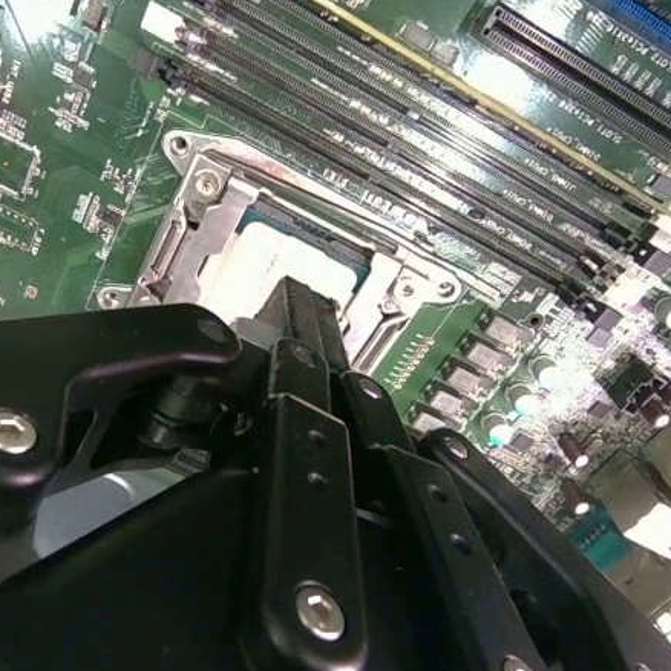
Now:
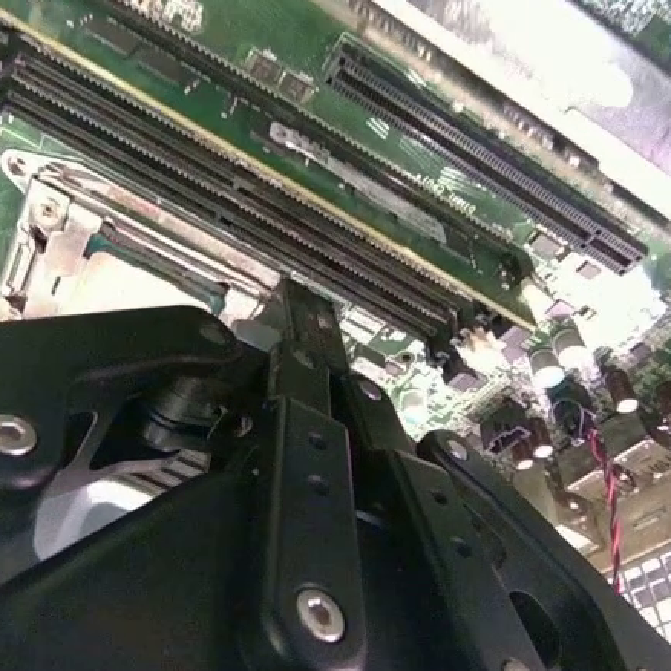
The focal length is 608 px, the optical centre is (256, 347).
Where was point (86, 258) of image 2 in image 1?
[238, 232]
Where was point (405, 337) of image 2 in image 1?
[534, 297]
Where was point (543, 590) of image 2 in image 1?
on the gripper
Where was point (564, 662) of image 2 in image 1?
on the gripper
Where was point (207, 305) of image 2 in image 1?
[351, 273]
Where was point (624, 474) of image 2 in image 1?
out of view
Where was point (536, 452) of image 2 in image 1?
out of view
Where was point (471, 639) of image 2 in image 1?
on the gripper
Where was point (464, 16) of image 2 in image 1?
out of view
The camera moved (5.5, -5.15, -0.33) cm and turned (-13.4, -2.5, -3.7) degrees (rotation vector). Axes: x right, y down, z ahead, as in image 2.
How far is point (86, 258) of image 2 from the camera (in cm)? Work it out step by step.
In image 1: (238, 232)
Lens distortion: small
Without the rotation = (238, 232) rotated by (13.4, 2.5, 3.7) degrees = (277, 75)
Disparity in x = 277 - 86 = 191 px
Pixels from centre = 277 - 256 = 21 px
Depth = (focal length × move right - pixels from centre × move ahead) / disparity = (608 × 5.5 - 21 × (-0.33)) / 191 = (3344 - (-6.93)) / 191 = 3350.93 / 191 = 17.5 cm
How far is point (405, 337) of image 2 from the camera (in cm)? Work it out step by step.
In image 1: (534, 297)
Lens distortion: small
Without the rotation = (534, 297) rotated by (13.4, 2.5, 3.7) degrees = (588, 166)
Disparity in x = 588 - 405 = 183 px
Pixels from centre = 588 - 256 = 332 px
Depth = (focal length × move right - pixels from centre × move ahead) / disparity = (608 × 5.5 - 332 × (-0.33)) / 183 = (3344 - (-109.56)) / 183 = 3453.56 / 183 = 18.9 cm
